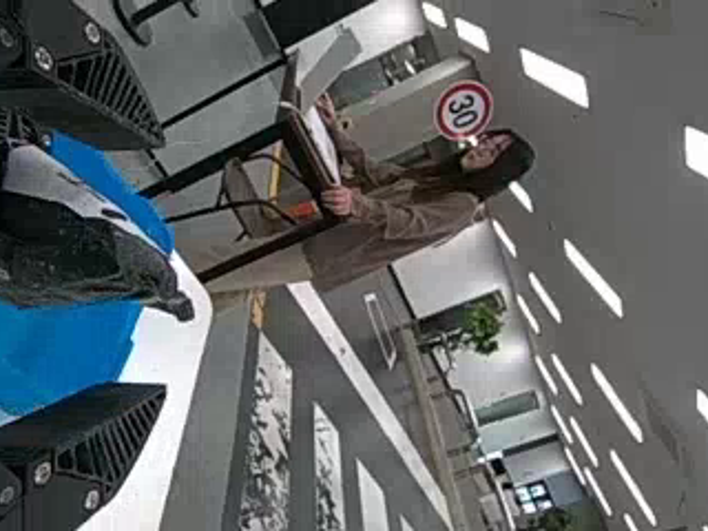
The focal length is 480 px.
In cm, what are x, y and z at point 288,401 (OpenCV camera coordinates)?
(-40.6, 84.1, 295.5)

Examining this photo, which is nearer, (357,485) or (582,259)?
(357,485)

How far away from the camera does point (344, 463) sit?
3406mm

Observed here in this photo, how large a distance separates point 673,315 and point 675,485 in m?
2.94

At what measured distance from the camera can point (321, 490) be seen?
2.86 meters

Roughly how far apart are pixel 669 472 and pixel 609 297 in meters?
2.40

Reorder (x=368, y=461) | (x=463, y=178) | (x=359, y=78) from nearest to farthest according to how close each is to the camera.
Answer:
(x=463, y=178) → (x=368, y=461) → (x=359, y=78)

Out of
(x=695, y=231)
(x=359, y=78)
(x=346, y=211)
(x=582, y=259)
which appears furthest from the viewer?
(x=359, y=78)

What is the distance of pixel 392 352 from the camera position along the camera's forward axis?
748.6 cm

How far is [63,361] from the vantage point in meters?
0.46

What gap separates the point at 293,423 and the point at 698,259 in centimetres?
300.0

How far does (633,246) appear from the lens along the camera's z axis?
14.475 feet

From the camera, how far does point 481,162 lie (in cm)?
176.8

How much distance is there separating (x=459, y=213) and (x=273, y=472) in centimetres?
159.2

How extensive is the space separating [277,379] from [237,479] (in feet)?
2.88

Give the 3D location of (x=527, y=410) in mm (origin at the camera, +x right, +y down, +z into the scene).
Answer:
(3723, 3121, 10485)

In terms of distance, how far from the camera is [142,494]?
0.52m

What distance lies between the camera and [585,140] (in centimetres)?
458.5

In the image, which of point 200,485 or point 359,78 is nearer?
point 200,485

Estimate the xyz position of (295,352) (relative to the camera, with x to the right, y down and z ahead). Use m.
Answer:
(-0.424, 0.628, 3.444)

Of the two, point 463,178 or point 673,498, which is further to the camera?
point 673,498

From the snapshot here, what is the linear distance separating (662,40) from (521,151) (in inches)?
76.47

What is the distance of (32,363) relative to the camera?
0.46m
